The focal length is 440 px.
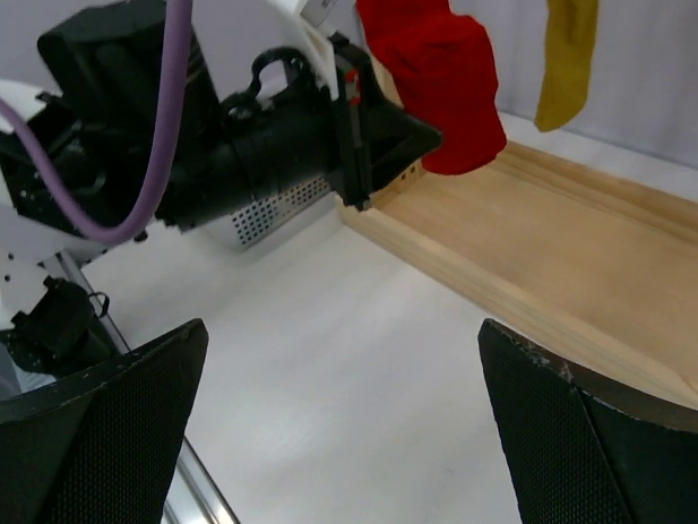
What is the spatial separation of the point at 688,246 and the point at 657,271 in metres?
0.06

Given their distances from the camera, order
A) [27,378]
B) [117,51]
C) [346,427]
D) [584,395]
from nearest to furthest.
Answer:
[584,395] → [117,51] → [346,427] → [27,378]

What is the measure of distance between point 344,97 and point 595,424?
0.21m

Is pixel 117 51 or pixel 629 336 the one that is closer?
pixel 117 51

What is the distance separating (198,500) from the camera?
1.391 ft

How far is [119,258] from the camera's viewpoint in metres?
0.71

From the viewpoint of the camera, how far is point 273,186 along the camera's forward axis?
0.891ft

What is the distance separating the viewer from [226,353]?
54.2 centimetres

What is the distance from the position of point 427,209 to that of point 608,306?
26.7 centimetres

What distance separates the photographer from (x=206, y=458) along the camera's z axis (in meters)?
0.46

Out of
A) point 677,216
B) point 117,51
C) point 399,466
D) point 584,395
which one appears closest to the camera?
point 584,395

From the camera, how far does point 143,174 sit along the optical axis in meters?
0.25

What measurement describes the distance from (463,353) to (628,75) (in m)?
0.47

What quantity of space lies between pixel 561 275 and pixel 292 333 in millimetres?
329

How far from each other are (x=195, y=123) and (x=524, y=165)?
1.711 feet

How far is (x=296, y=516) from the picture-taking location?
40.0 centimetres

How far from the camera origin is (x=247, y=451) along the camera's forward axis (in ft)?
1.48

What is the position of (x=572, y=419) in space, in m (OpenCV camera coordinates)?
(0.045, 0.032, 0.088)

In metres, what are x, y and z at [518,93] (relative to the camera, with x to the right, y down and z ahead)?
(0.298, -0.296, 0.774)

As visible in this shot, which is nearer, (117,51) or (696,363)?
(117,51)

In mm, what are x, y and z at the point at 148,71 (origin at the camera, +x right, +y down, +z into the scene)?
(-93, -88, 205)

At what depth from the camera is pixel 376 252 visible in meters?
0.61

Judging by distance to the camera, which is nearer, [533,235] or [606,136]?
[533,235]
